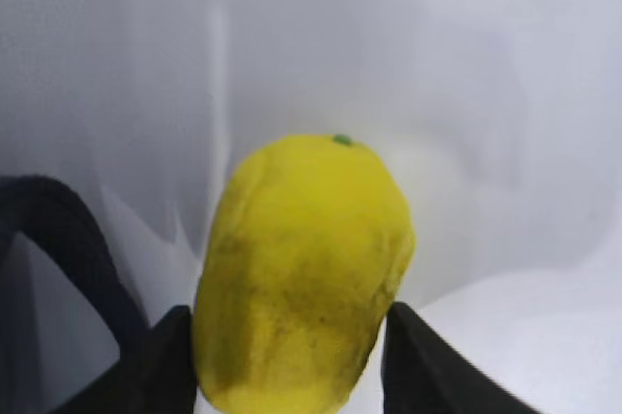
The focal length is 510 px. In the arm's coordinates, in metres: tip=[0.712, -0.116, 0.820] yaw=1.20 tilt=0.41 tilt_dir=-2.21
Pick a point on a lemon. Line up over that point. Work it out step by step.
Lemon: pixel (302, 283)
Spot straight below the gripper: (284, 339)
Gap right in the picture ≈ 0.008 m
Gap up in the picture ≈ 0.020 m
Picture right, in the arm's axes = (cos(yaw), sin(yaw)) = (cos(1.20), sin(1.20)) = (0.362, 0.932)
Picture up, in the arm's axes = (-sin(yaw), cos(yaw)) = (-0.932, 0.362)
Move = gap right × picture right + gap up × picture up = 0.008 × (0.362, 0.932) + 0.020 × (-0.932, 0.362) = (-0.016, 0.015) m
Goal = tip + move = (0.712, -0.116) + (-0.016, 0.015) = (0.696, -0.101) m
Length of the move = √((-0.016)² + 0.015²) = 0.022 m
Lined up to begin with (within 0.02 m)? 0.022 ≥ 0.02, so no
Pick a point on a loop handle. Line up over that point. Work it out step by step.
Loop handle: pixel (26, 251)
Spot straight below the gripper: (284, 339)
Gap right in the picture ≈ -0.093 m
Gap up in the picture ≈ 0.005 m
Picture right, in the arm's axes = (cos(yaw), sin(yaw)) = (cos(1.20), sin(1.20)) = (0.362, 0.932)
Picture up, in the arm's axes = (-sin(yaw), cos(yaw)) = (-0.932, 0.362)
Move = gap right × picture right + gap up × picture up = -0.093 × (0.362, 0.932) + 0.005 × (-0.932, 0.362) = (-0.038, -0.085) m
Goal = tip + move = (0.712, -0.116) + (-0.038, -0.085) = (0.674, -0.201) m
Length of the move = √((-0.038)² + (-0.085)²) = 0.093 m
Lined up to begin with (within 0.02 m)? 0.093 ≥ 0.02, so no
